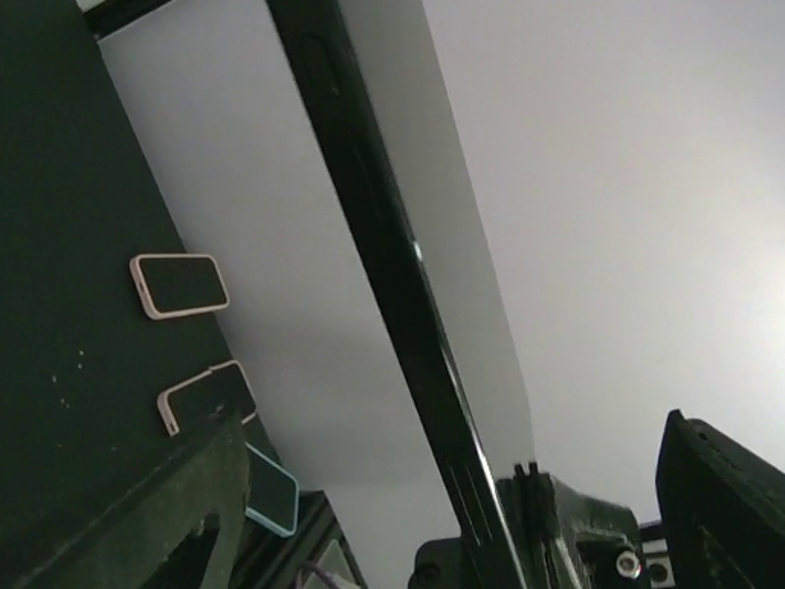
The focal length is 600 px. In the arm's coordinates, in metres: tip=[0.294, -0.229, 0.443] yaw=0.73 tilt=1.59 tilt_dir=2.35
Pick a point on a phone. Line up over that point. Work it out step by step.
Phone: at (359, 191)
Spot straight below the gripper: (454, 446)
Gap right in the image ≈ -0.046 m
Gap up in the image ≈ -0.008 m (measured in the arm's xy plane; from this camera angle, the point appears above the landing spot)
Image right, in the arm's axes = (cos(yaw), sin(yaw)) = (cos(0.73), sin(0.73)) = (0.745, 0.667)
Image up, in the arm's axes = (-sin(yaw), cos(yaw)) = (-0.667, 0.745)
Move = gap right × image right + gap up × image up = -0.046 × (0.745, 0.667) + (-0.008) × (-0.667, 0.745) = (-0.029, -0.037) m
New position = tip + move = (0.294, -0.229) + (-0.029, -0.037) = (0.265, -0.266) m
Distance to move = √((-0.029)² + (-0.037)²) = 0.047 m
Already lined up (within 0.02 m)? 0.047 ≥ 0.02, so no
